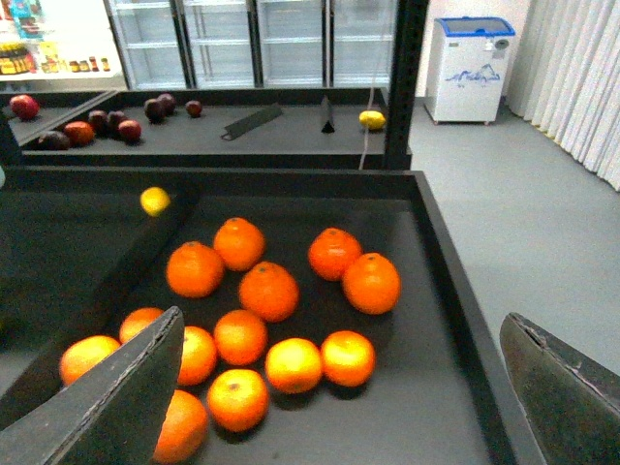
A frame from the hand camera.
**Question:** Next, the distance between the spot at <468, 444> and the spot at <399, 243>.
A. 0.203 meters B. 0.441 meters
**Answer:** B.

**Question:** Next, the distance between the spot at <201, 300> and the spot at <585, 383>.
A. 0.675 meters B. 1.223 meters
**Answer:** A.

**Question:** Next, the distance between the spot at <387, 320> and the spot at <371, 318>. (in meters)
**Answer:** 0.026 meters.

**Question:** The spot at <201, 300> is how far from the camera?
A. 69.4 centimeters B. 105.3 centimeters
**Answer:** A.

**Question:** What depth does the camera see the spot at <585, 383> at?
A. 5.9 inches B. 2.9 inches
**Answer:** B.

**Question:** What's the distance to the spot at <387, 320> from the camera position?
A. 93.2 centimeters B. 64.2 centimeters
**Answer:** B.

